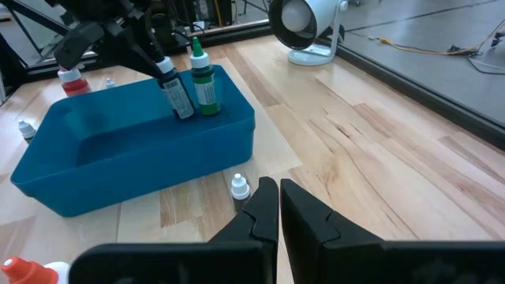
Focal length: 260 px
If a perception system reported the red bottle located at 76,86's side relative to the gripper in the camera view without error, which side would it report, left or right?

Left

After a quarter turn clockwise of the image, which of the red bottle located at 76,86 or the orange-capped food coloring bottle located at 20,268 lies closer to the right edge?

The red bottle

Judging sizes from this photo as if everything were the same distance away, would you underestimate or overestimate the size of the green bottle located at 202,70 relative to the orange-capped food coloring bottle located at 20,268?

Underestimate

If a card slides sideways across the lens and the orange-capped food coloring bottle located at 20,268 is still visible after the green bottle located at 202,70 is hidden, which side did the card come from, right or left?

Right

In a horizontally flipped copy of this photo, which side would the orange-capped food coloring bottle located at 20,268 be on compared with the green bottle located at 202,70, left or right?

Right

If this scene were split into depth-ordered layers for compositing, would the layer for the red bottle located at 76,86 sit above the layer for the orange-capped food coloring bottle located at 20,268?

No

